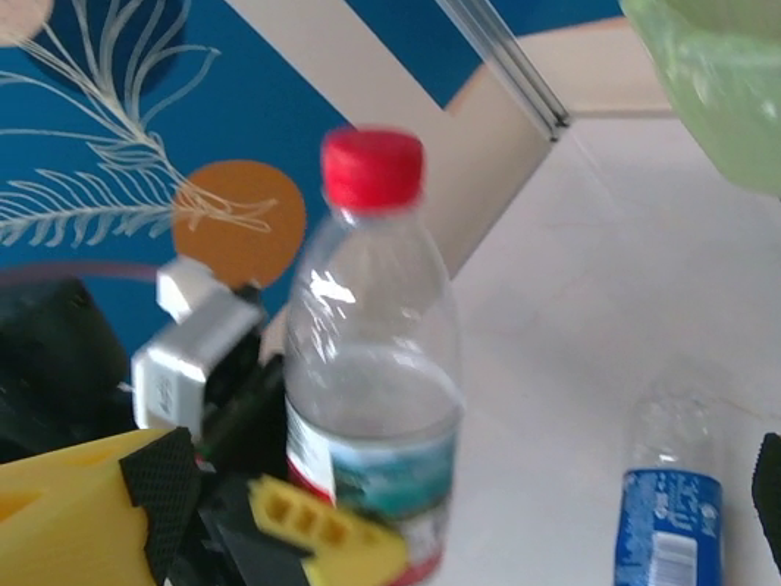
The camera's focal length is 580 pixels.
Operator: If this photo were printed on thin paper and held up to a light, would the blue-labelled bottle at pixel [665, 525] look to the right or left of the held bottle at pixel [373, 394] when seen from the back? Format: JSON
Robot: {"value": "left"}
Operator: If the robot pushed the blue-labelled bottle at pixel [665, 525] sideways toward the held bottle at pixel [373, 394], would it push to the right or left, as seen by the camera? Format: JSON
Robot: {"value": "left"}
Operator: Would it be correct to say the blue-labelled bottle at pixel [665, 525] sits farther from the lens than the held bottle at pixel [373, 394]? Format: JSON
Robot: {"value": "yes"}
Operator: Would it be incorrect to say the blue-labelled bottle at pixel [665, 525] sits farther from the lens than the held bottle at pixel [373, 394]? Format: JSON
Robot: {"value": "no"}
